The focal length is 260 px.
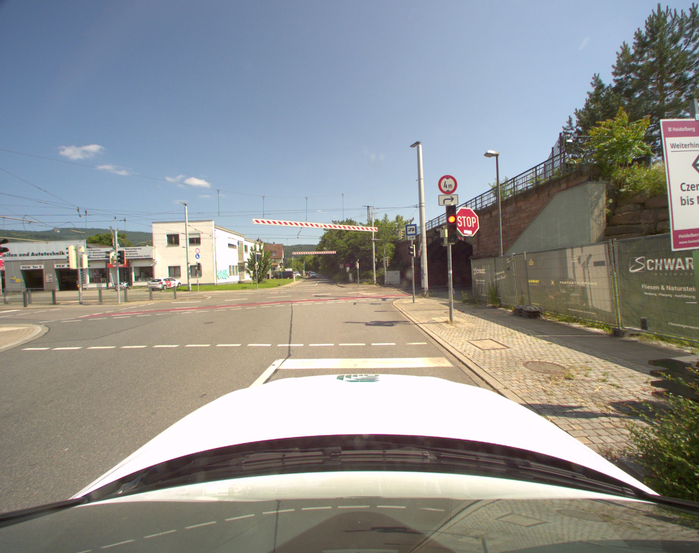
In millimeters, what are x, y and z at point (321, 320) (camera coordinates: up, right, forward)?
(-1546, -1131, 9073)

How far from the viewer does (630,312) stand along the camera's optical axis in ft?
17.1

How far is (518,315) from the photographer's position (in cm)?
827

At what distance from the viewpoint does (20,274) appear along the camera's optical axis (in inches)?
1379

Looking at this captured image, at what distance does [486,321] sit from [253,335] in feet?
21.5

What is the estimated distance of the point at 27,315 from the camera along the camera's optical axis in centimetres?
1220

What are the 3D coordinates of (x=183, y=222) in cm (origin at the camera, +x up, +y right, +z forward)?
(693, -2289, 3507)

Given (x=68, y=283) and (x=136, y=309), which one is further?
(x=68, y=283)

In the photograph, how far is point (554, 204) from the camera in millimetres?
12150

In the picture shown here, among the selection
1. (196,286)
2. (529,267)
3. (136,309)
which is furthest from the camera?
(196,286)

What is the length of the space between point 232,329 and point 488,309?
887 centimetres

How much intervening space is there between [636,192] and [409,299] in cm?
1083

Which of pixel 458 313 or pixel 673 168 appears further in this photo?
pixel 458 313

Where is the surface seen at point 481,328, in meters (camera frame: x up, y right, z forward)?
(-1.38, 3.30, 6.80)

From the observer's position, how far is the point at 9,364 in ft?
15.9

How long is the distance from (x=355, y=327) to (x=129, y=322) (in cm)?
816

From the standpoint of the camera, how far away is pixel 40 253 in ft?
115

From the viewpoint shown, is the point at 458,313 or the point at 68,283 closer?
the point at 458,313

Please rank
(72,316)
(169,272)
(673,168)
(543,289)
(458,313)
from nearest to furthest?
(673,168), (543,289), (458,313), (72,316), (169,272)

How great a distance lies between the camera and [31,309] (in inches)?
570

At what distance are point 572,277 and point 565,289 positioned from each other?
0.46 meters

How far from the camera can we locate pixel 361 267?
40060mm

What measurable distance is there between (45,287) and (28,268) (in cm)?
1074
